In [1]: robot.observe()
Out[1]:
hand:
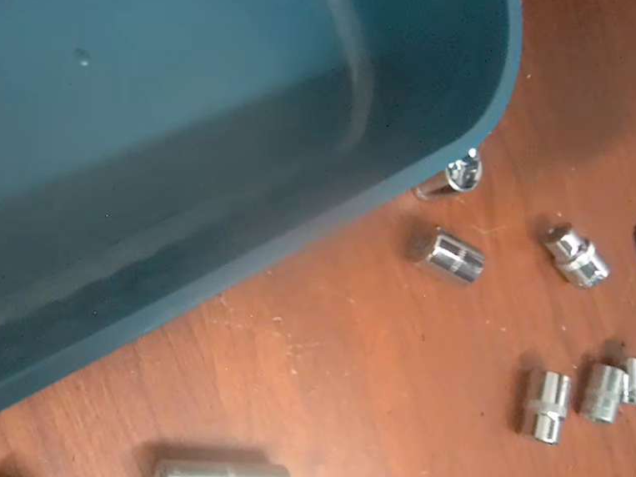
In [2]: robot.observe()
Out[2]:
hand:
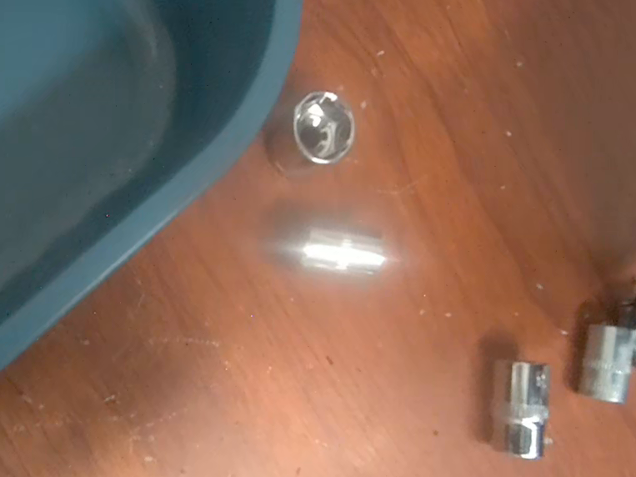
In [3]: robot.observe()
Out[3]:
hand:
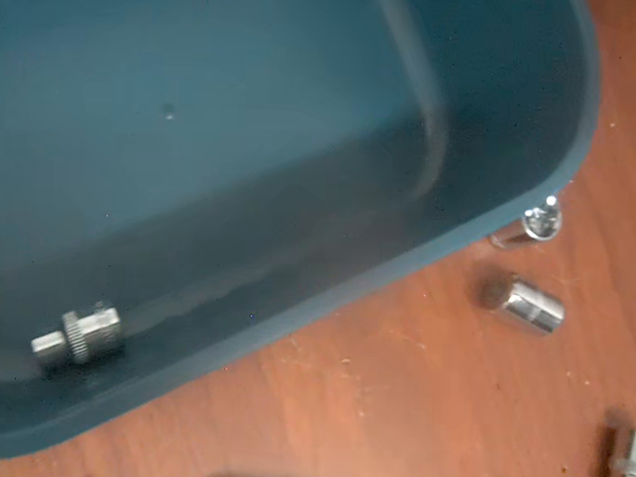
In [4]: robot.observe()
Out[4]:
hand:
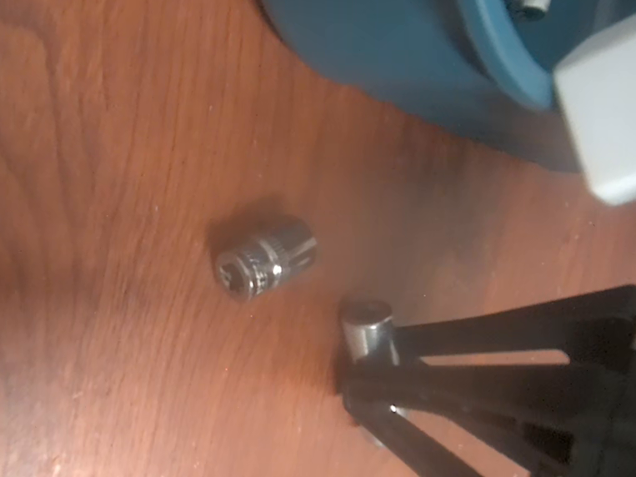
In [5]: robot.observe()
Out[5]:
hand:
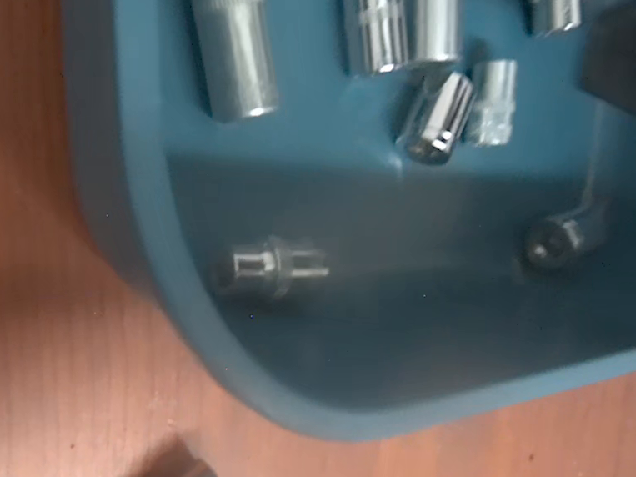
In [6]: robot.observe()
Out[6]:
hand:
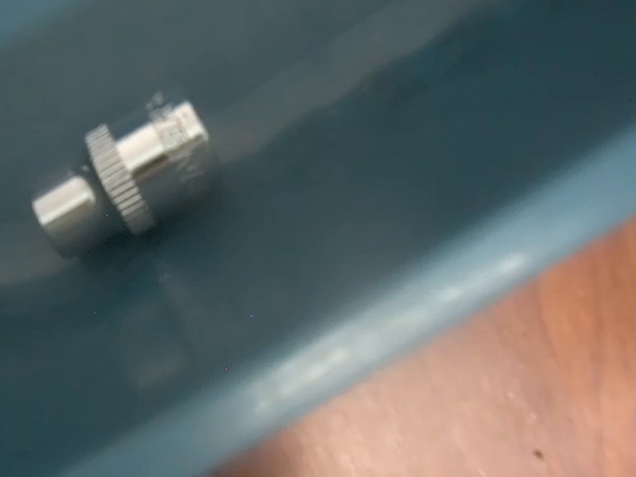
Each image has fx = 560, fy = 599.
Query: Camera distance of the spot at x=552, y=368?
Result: 0.124 meters
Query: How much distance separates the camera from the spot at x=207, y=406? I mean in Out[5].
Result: 0.152 meters
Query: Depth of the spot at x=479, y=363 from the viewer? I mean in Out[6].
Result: 0.120 meters
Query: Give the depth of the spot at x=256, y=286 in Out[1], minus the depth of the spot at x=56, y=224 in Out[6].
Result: 0.132 meters
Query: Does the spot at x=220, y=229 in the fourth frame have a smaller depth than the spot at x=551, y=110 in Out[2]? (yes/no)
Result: yes
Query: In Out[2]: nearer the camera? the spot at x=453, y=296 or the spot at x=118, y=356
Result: the spot at x=118, y=356
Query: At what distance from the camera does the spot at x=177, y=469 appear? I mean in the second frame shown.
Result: 0.160 meters
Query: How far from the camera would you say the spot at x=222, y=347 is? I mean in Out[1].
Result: 0.204 meters
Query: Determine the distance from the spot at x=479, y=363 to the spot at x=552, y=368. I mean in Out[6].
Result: 0.015 meters
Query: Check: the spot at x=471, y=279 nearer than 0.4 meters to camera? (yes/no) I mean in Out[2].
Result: yes
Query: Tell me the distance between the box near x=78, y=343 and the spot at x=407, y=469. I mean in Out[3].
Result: 0.137 meters
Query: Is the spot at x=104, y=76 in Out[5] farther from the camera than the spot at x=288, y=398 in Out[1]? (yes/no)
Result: no
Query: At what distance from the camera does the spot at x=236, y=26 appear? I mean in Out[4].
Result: 0.151 meters
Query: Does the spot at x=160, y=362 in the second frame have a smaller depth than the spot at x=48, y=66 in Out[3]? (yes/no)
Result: yes
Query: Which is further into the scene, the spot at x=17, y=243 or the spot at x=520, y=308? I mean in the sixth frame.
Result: the spot at x=520, y=308
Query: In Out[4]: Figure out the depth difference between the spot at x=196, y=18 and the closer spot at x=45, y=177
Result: 0.025 meters
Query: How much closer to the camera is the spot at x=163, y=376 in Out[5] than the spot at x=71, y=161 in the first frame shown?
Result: 0.037 meters
